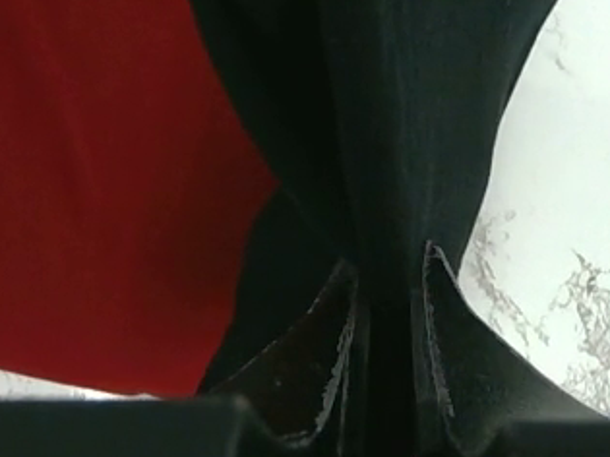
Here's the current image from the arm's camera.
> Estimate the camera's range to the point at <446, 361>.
It's about 8.7 cm away.
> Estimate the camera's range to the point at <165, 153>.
It's about 34.2 cm away.
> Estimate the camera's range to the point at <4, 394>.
It's about 40.0 cm away.
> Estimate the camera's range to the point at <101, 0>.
It's about 32.6 cm away.
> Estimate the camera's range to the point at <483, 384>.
It's about 7.9 cm away.
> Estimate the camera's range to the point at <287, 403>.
It's about 7.6 cm away.
